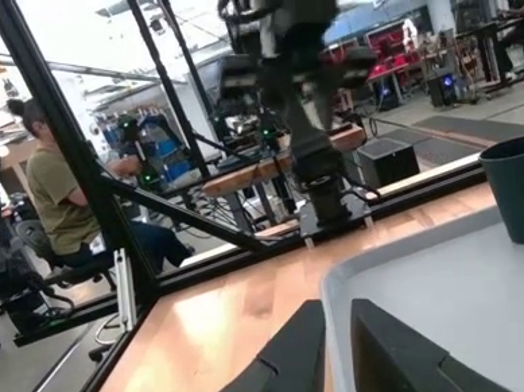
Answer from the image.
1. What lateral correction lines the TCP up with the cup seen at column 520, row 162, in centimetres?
right 21.3
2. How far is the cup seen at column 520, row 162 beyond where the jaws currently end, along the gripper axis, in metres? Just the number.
0.350
